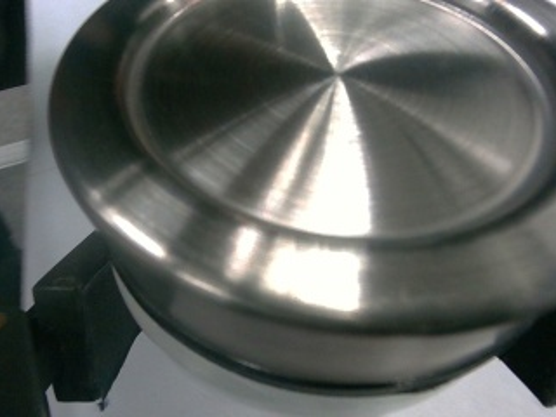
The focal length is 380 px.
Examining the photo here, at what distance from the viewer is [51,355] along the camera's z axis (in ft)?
0.205

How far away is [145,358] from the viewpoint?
16.0 centimetres

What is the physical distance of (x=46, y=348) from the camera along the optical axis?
0.062 metres

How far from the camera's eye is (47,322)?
62 mm

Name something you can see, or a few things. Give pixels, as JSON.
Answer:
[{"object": "brushed steel lid", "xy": [343, 131]}]

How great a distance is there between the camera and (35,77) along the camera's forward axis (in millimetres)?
274
